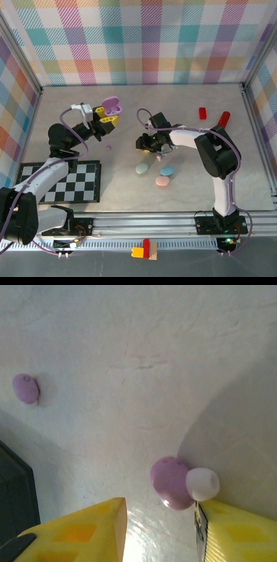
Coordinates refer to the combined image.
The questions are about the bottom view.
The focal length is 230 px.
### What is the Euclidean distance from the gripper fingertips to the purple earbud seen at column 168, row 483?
15 millimetres.

